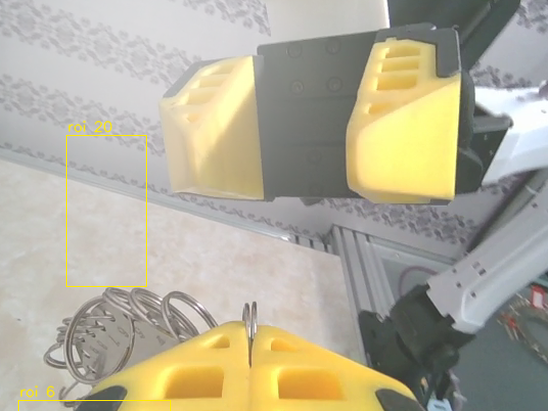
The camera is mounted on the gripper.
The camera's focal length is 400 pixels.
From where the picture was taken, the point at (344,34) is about 166mm away.
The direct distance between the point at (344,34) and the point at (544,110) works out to 214mm.
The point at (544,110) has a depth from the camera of 300mm.
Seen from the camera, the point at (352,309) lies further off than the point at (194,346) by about 577mm.
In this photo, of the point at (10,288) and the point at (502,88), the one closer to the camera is the point at (10,288).
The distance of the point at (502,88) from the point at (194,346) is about 737mm.
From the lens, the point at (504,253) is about 446mm away.
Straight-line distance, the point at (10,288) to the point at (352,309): 487mm.
